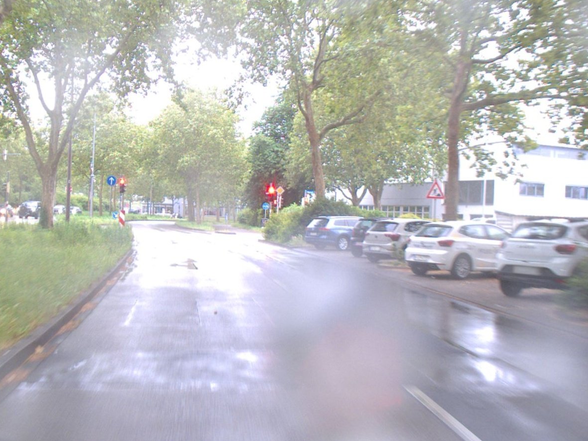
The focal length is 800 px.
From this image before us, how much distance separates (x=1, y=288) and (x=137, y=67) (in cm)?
3299

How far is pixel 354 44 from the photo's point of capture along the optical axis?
78.1ft

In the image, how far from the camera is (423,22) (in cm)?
1827

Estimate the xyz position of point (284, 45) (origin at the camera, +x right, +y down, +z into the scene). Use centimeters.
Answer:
(-43, -727, 3491)

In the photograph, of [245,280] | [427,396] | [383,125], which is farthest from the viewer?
[383,125]

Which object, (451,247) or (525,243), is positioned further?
(451,247)

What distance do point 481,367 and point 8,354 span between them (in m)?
4.47

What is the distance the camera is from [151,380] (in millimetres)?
6805

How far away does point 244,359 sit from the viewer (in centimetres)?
782

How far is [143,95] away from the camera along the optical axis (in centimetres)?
4252

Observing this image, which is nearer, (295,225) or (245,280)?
(245,280)

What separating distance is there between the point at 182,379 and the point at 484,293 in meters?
11.0

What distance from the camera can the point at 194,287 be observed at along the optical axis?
50.4ft

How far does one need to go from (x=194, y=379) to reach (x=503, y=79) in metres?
20.4

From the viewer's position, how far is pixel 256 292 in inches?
583

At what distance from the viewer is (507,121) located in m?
28.8

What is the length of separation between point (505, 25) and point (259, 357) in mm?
16392

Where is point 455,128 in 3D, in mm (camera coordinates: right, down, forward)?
(4941, -2700, 25005)

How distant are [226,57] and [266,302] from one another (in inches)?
1113

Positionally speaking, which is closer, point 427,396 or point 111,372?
point 427,396

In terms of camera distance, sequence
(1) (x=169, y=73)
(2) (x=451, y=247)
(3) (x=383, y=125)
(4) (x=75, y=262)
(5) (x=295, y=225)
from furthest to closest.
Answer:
(3) (x=383, y=125), (5) (x=295, y=225), (1) (x=169, y=73), (2) (x=451, y=247), (4) (x=75, y=262)

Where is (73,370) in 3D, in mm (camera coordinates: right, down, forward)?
(-1981, 1289, 7124)

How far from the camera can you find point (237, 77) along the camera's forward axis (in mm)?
34747
